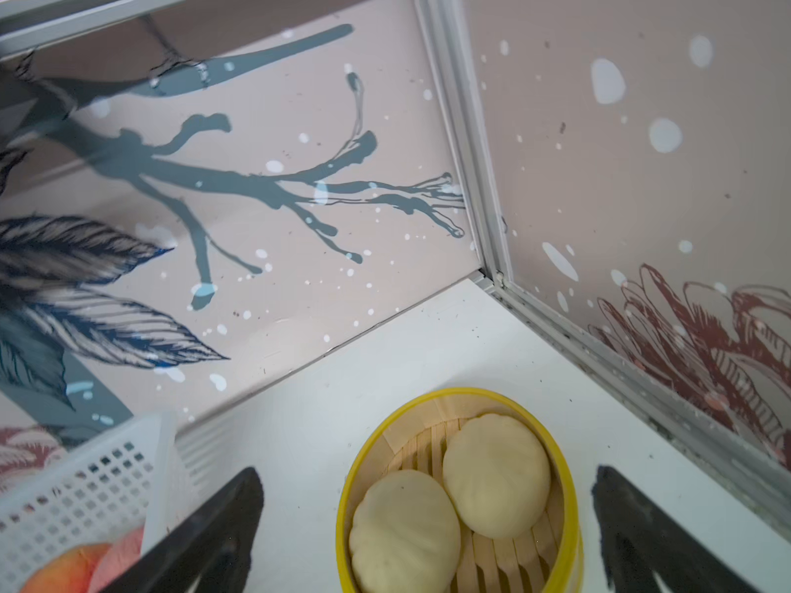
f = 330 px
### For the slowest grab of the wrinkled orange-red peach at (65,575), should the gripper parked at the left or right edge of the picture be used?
right

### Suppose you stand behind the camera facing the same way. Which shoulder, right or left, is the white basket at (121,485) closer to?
left

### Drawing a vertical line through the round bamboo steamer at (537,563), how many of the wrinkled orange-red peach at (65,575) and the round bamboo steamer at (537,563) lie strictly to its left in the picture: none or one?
one

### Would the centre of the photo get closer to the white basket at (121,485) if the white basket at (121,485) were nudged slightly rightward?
yes

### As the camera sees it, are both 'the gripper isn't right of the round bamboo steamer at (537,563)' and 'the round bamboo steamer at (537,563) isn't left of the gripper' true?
yes

